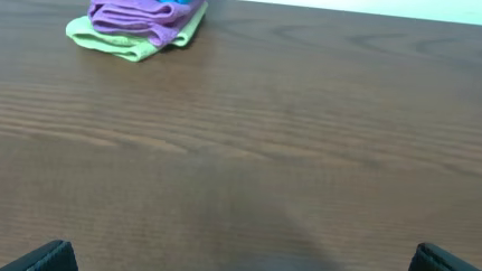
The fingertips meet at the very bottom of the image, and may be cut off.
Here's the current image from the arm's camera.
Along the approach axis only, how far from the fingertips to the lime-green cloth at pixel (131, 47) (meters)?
About 0.350 m, forward only.
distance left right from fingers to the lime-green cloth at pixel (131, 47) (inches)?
That's 4.9 in to the left.
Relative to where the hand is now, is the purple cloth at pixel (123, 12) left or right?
The answer is left.
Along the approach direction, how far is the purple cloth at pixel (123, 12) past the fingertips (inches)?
Roughly 14.1 in ahead of the tips.
